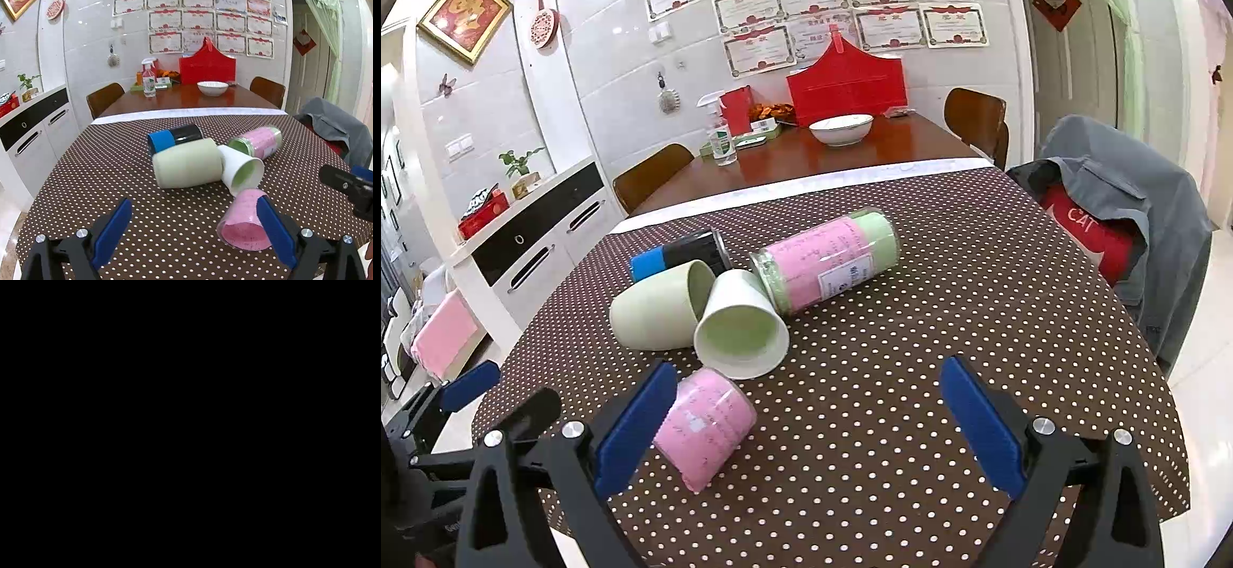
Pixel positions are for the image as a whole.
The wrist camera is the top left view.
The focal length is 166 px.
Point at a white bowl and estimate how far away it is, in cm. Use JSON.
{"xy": [213, 88], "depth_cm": 79.3}
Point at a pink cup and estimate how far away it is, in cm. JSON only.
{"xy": [242, 223], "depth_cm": 18.0}
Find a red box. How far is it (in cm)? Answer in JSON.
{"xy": [207, 67], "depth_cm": 107.8}
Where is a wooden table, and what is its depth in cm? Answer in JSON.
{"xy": [189, 99], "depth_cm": 77.3}
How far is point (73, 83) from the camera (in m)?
1.149
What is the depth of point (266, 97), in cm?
102.8
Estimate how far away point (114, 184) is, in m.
0.298
